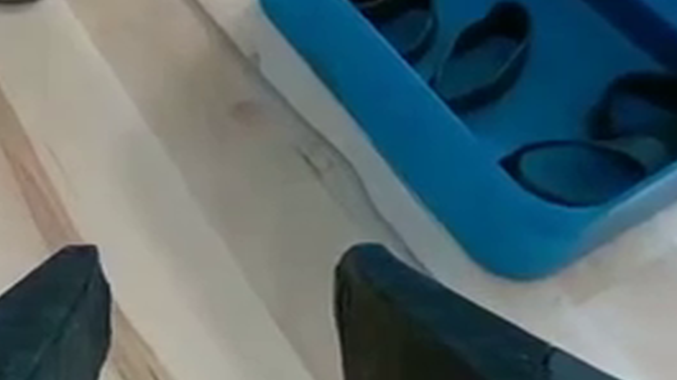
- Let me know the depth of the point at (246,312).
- Approximately 28.8 centimetres.
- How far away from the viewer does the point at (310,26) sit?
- Looks like 31.5 centimetres.
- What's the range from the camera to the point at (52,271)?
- Close to 9.1 centimetres.
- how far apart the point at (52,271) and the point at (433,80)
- ~25.5 centimetres
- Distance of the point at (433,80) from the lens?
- About 33.2 centimetres.
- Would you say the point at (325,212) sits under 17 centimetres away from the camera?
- No
